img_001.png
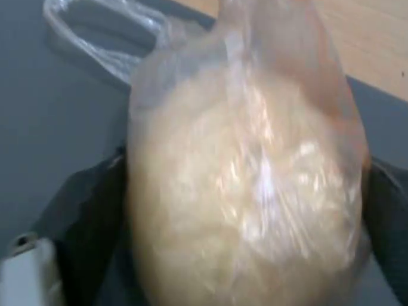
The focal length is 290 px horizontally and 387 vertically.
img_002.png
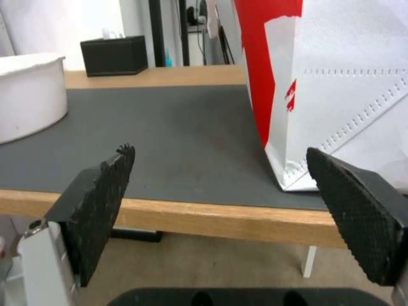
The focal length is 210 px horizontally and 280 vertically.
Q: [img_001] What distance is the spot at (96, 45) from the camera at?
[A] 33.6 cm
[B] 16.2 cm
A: B
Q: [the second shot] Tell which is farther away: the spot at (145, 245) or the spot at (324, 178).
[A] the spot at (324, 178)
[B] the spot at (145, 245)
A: B
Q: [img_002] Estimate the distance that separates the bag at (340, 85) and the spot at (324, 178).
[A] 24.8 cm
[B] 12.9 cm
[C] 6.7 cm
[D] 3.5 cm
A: B
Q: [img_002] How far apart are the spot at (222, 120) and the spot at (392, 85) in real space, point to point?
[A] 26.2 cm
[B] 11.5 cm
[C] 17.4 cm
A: A
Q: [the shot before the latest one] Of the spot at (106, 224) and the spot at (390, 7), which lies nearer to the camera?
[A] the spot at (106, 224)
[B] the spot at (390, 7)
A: A
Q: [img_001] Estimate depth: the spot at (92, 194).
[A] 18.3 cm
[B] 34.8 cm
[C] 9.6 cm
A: C
